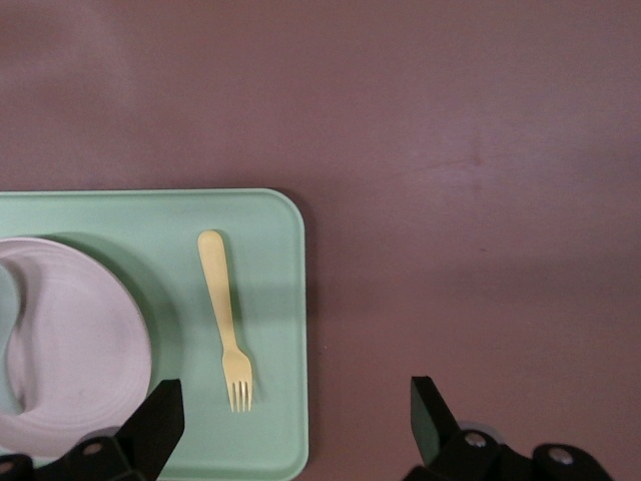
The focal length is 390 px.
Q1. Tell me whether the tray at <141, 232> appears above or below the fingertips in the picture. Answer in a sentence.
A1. The tray at <141, 232> appears above the fingertips in the picture.

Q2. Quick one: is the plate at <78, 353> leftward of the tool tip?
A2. yes

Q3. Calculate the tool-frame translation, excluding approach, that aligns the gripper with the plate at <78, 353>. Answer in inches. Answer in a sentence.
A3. The alignment correction needed for the plate at <78, 353> in the gripper's frame is 8.2 in left and 2.4 in down.

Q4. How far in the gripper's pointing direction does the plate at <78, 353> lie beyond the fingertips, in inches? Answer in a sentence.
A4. The approach depth from the fingertips to the plate at <78, 353> is about 7.0 in.

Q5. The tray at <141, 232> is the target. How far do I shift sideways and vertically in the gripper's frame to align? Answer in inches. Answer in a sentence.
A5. In the gripper's own frame, pointing the fingers straight at the tray at <141, 232> calls for a shift of 5.6 in left and 1.9 in up.

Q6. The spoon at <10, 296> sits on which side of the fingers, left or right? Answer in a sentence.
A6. With respect to the fingers, the spoon at <10, 296> is located on the left.

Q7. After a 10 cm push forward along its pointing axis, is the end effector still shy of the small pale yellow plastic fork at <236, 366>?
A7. yes

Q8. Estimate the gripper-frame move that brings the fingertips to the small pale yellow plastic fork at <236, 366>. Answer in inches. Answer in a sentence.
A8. The fingertips will meet the small pale yellow plastic fork at <236, 366> after a gripper-frame move of 2.5 in left, 2.7 in down and 6.7 in forward.

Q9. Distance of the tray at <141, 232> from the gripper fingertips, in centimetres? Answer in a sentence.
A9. The tray at <141, 232> lies roughly 22.9 cm from the fingertips.

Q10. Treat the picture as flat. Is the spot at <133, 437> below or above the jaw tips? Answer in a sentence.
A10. In the picture, the spot at <133, 437> is below the jaw tips.

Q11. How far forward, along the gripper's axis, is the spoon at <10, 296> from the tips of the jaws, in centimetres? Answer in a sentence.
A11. Measured along the approach axis, the fingertips are short of the spoon at <10, 296> by 16.6 cm.

